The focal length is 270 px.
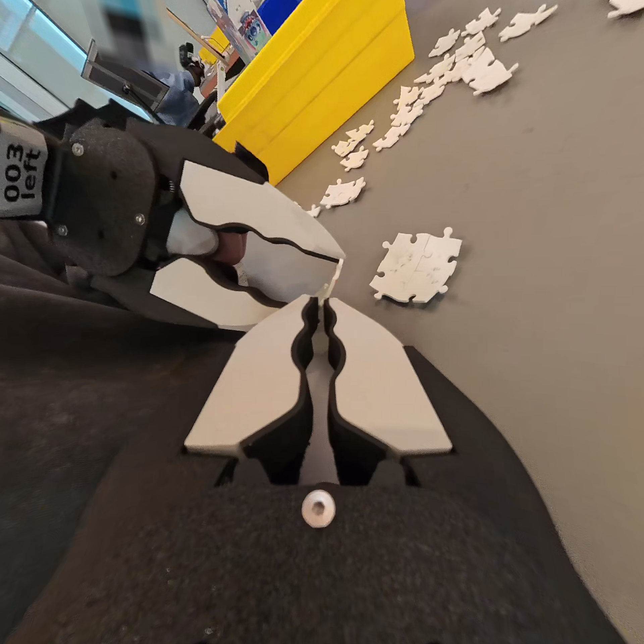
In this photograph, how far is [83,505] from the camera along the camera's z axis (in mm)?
128

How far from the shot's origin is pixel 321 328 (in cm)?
23.2

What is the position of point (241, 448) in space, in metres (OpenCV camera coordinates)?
(-0.019, 0.029, 0.063)

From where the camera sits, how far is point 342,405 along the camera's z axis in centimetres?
7.3

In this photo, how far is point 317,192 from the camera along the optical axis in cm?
34.2

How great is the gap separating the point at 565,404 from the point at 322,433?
0.134 metres

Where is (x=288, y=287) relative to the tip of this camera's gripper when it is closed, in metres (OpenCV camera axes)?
(-0.035, -0.027, 0.146)

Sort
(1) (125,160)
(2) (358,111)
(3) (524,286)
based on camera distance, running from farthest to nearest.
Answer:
(2) (358,111) > (3) (524,286) > (1) (125,160)

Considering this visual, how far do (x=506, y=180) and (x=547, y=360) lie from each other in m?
0.133

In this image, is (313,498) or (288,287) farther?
(288,287)

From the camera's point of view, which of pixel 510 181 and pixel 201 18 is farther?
pixel 201 18

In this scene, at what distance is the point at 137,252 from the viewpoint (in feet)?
0.458

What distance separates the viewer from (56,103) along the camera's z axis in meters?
3.523

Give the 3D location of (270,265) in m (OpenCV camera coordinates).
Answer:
(-0.063, -0.070, 0.331)

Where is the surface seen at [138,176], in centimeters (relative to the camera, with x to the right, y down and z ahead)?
(-9.1, -7.2, 13.3)

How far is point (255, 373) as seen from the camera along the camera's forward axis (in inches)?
3.23

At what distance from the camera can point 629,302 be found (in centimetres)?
12.4

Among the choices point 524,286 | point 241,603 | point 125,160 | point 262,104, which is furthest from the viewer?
point 262,104

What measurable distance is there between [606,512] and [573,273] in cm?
10.9

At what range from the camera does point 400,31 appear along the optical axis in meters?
0.319

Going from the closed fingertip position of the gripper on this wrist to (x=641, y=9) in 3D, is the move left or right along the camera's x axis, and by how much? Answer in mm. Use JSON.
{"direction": "right", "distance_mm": 221}

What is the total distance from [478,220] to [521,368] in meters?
0.109

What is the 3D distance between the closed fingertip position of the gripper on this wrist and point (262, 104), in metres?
0.335

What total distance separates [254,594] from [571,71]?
0.335 m

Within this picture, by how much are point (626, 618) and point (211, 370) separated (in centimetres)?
15.9

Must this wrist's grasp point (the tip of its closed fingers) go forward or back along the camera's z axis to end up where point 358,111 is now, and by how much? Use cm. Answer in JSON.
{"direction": "forward", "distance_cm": 23.1}

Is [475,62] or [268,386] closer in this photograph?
[268,386]
